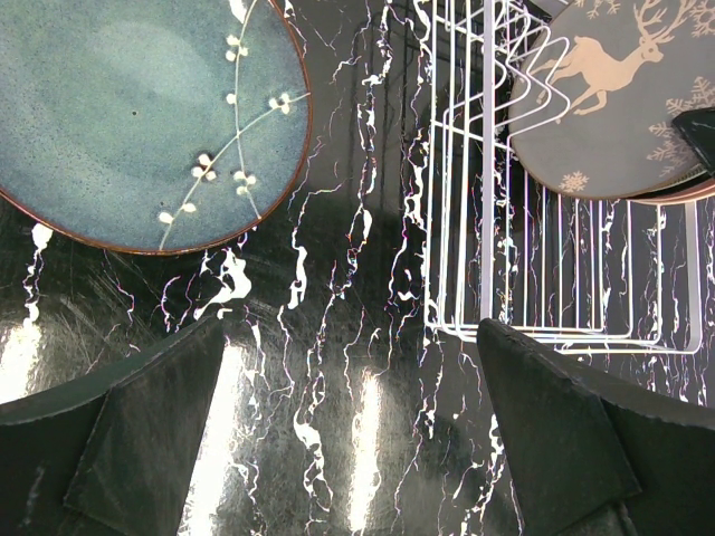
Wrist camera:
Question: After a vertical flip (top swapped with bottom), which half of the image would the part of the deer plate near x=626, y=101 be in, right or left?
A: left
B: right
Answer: B: right

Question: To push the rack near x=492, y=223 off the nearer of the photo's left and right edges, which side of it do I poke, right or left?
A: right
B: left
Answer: B: left

